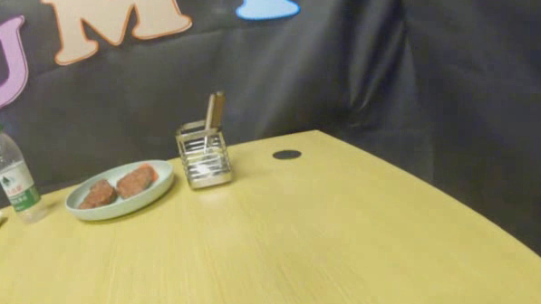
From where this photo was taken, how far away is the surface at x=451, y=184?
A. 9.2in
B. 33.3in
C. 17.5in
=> B.
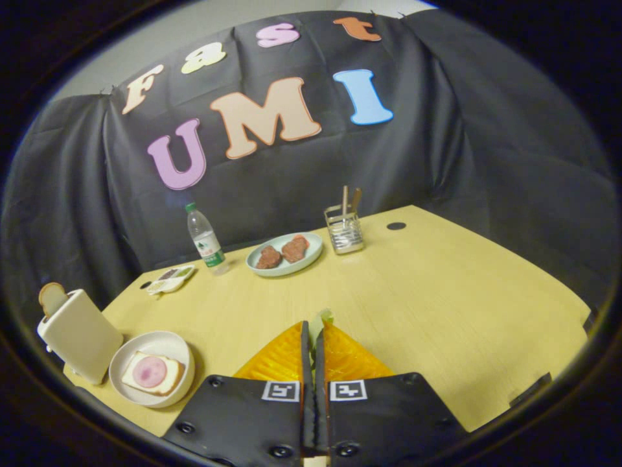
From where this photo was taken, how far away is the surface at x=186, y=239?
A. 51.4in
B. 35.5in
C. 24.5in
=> B.
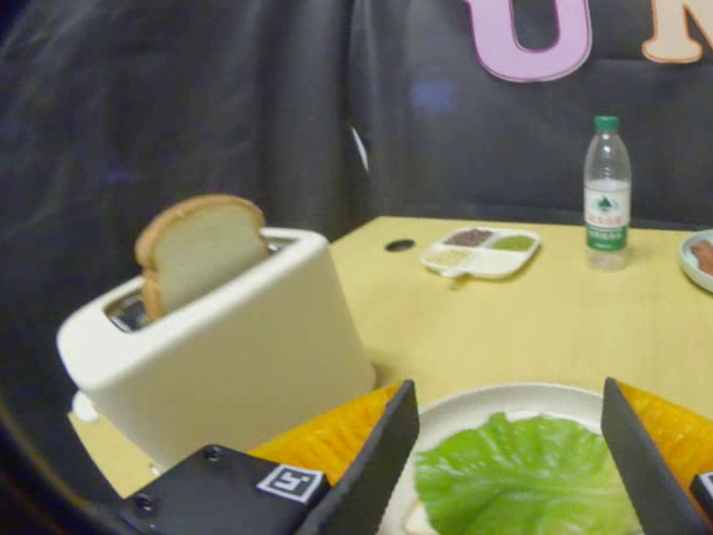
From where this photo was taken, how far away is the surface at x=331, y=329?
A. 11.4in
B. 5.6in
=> A.
